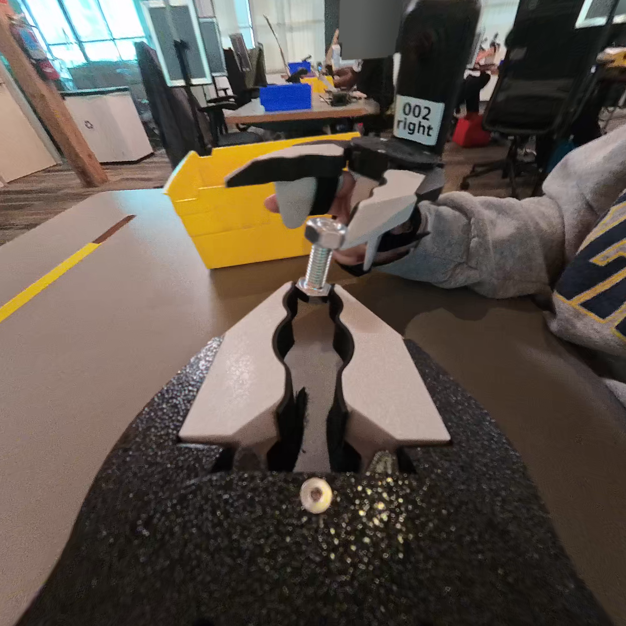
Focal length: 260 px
- Determine whether the spot at (569, 347) is located at a distance greater than 60 centimeters from the camera.
= no
- Where along the depth axis is the bolt at (320, 254), counting from the camera (cm)?
= 11.7
- What's the difference between how far the spot at (545, 346) is and how far the nut at (312, 290) is from the camera (cm)?
= 10.4
- Need depth of the spot at (430, 12) from the camera. (Unit: cm)
= 16.3
- dist the bolt at (320, 254) to the nut at (312, 290) (cm)?
= 1.9
